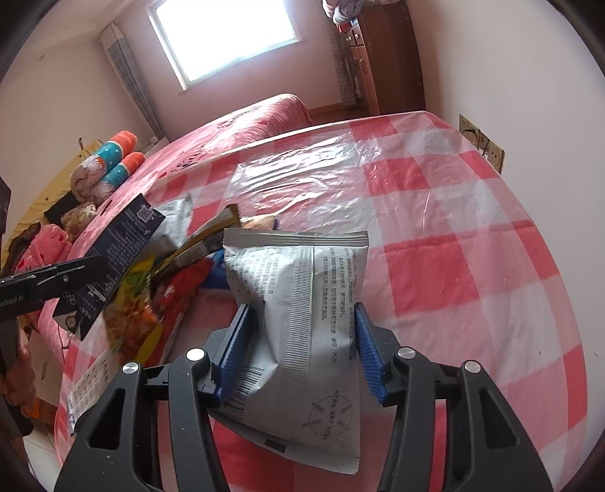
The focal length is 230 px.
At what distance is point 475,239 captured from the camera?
13.7 cm

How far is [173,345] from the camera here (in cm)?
15.9

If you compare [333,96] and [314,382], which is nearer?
[314,382]

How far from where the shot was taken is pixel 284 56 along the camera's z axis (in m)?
1.737

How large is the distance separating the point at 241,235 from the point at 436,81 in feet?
4.204

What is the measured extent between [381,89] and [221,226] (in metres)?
1.377

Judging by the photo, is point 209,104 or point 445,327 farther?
point 209,104

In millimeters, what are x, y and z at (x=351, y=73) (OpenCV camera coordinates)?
(443, -1693, 1725)

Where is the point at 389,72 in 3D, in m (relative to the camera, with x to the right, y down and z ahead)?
(0.481, -1.009, 0.975)

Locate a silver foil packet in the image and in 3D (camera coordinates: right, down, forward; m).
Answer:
(303, 322), at (-0.001, 0.032, 0.100)

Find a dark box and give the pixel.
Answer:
[114,254]

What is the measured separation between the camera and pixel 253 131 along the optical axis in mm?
802

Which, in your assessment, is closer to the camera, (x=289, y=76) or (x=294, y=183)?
(x=294, y=183)

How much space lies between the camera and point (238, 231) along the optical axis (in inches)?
5.95

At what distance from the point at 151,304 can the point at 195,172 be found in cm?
28.1

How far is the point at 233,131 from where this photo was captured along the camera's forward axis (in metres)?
0.871

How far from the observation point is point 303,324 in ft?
0.324

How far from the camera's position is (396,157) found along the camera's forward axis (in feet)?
0.725

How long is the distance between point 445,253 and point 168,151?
1.762 metres
